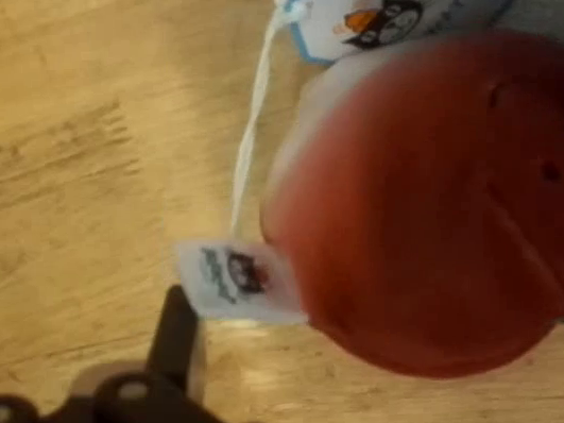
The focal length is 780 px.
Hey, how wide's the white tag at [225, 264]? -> 1.5 centimeters
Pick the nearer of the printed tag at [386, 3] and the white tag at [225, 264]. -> the white tag
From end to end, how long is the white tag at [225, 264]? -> 2.2 centimeters
